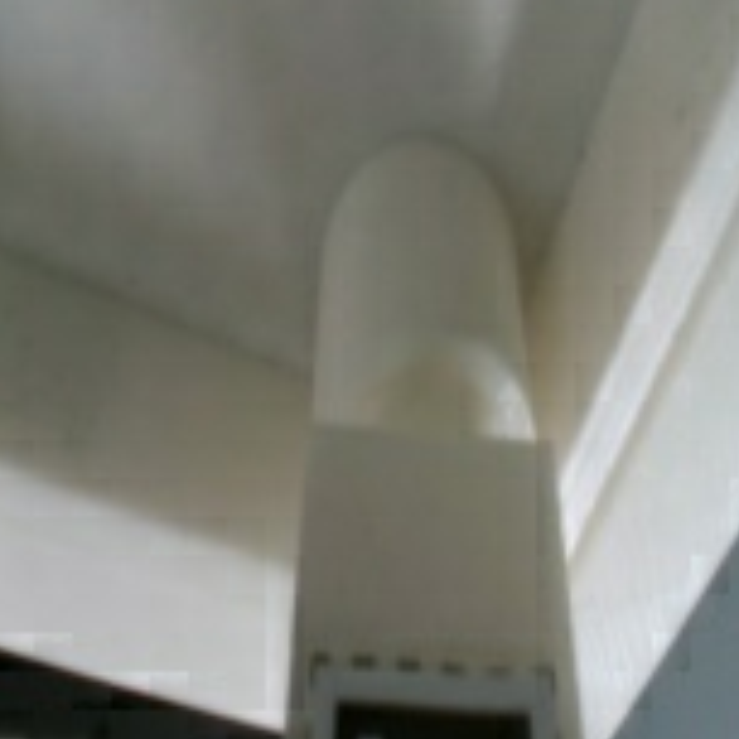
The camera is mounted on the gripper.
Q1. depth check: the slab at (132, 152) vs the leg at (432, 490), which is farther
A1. the slab

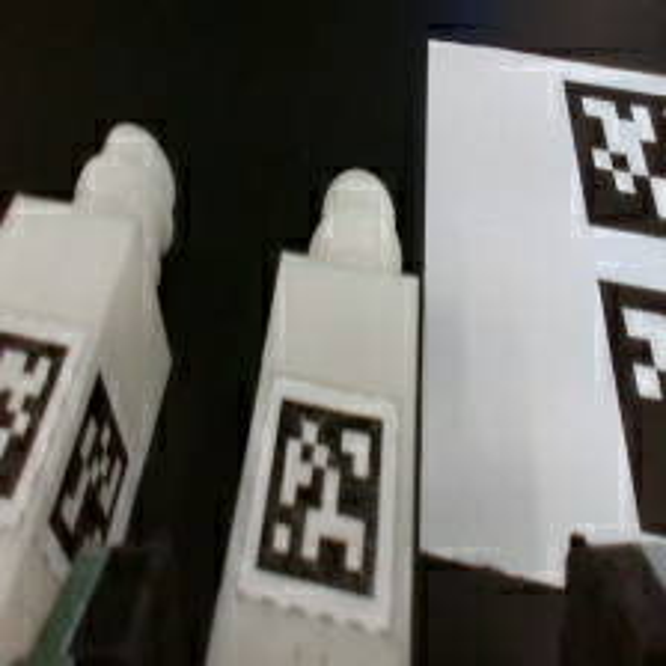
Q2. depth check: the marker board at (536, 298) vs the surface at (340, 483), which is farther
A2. the marker board at (536, 298)

